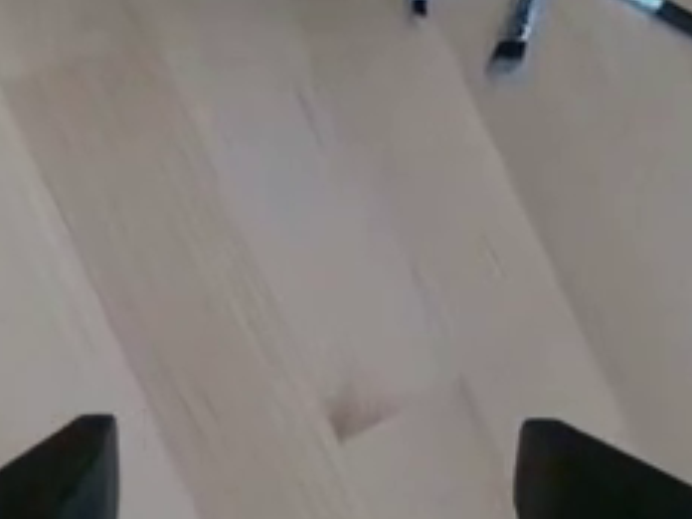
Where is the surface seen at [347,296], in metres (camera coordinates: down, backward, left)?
(0.011, -0.289, 0.000)

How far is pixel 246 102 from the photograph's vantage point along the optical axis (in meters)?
0.287

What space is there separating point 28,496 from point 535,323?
0.251 meters

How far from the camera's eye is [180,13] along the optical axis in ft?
0.929

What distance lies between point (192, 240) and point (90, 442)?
0.179m

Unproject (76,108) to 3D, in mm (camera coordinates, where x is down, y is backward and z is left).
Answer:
(-42, -264, 75)

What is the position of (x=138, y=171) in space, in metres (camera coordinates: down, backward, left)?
(-0.025, -0.268, 0.058)

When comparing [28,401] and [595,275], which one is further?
[595,275]

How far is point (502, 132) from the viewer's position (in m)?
0.326

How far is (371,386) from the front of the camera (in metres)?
0.287

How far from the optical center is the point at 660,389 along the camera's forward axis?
0.333 meters

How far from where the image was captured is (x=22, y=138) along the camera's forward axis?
0.256m

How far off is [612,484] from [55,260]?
19.4 cm

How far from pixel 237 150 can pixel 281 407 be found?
0.075 m

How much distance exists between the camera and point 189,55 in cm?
28.2

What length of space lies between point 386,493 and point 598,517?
0.199m

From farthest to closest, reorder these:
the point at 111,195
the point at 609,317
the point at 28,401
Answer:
1. the point at 609,317
2. the point at 111,195
3. the point at 28,401

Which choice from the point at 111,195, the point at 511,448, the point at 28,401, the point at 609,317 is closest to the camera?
the point at 28,401

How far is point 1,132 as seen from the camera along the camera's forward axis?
0.254 meters

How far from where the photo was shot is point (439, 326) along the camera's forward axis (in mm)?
301

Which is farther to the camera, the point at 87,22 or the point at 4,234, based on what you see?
the point at 87,22

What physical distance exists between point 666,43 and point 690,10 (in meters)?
0.019

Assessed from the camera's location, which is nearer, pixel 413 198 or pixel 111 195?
pixel 111 195
